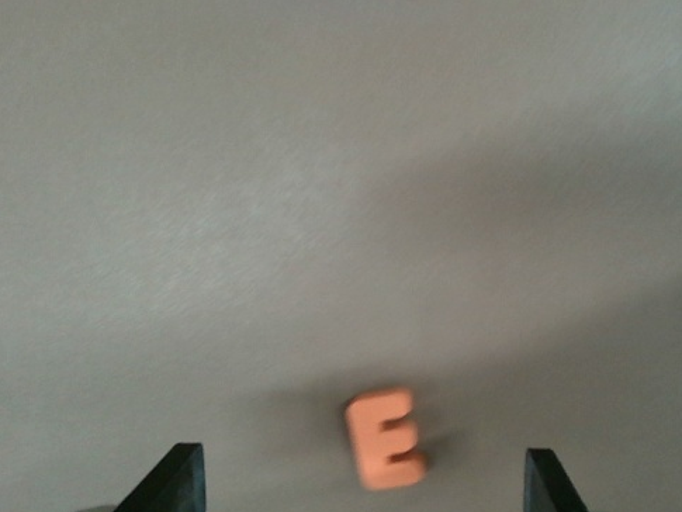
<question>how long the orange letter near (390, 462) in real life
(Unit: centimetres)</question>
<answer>3 centimeters</answer>
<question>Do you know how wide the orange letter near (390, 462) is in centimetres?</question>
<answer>2 centimeters</answer>
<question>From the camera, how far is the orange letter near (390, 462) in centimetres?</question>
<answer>18 centimeters</answer>
